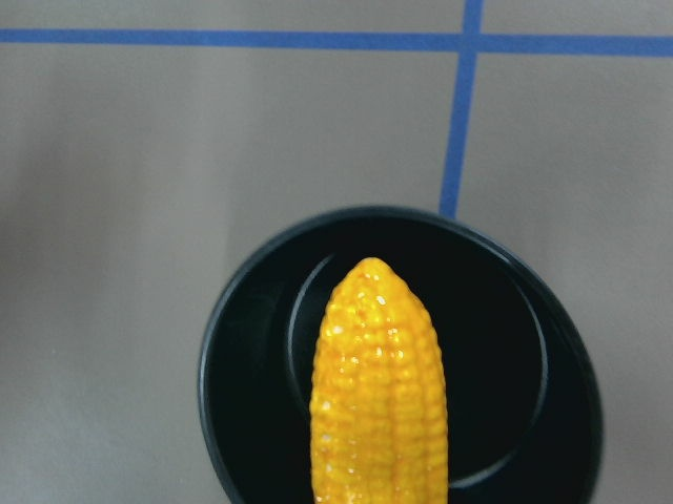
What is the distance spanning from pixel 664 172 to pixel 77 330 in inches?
15.51

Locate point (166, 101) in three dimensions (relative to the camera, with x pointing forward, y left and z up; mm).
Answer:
(330, 116, 102)

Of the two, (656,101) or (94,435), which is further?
(94,435)

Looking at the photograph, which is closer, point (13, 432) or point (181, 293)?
point (181, 293)

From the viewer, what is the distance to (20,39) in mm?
364

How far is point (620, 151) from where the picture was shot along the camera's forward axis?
0.252m

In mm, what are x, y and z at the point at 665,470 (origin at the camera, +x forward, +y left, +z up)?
(254, -173, -117)

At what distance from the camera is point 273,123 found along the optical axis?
0.308 m

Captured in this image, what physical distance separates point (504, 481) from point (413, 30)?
0.259 metres

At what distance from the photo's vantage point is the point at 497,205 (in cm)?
27.1

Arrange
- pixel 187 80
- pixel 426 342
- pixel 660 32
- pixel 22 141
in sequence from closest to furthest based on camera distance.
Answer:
pixel 426 342, pixel 660 32, pixel 187 80, pixel 22 141

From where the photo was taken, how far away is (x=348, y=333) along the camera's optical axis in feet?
0.584

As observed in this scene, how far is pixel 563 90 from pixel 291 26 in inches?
6.43

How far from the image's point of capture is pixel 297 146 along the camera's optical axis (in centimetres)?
30.4

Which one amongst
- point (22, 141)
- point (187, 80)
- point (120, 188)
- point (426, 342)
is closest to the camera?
point (426, 342)

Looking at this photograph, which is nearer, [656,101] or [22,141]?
[656,101]

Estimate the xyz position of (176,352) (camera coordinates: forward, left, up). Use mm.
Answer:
(340, 112, -72)

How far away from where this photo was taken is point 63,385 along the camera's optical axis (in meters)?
0.372

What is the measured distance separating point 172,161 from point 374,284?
207mm

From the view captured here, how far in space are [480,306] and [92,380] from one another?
28.7 centimetres

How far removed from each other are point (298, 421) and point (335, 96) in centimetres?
19.7

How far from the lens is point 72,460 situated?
0.375m

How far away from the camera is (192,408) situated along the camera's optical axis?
33.9 centimetres
